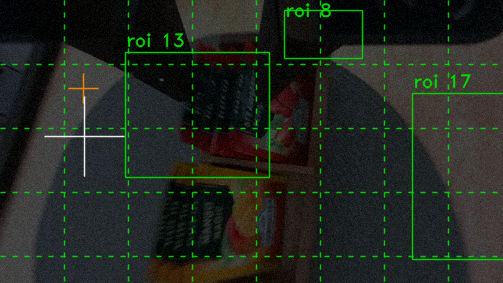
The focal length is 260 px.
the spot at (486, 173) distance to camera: 16.2 cm
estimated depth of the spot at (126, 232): 22.8 cm
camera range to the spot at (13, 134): 29.7 cm
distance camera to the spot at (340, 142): 19.1 cm
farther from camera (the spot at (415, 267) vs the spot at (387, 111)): The spot at (387, 111)
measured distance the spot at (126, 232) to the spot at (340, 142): 20.0 cm
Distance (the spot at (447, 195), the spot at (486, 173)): 2.7 cm
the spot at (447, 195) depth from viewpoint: 16.5 cm
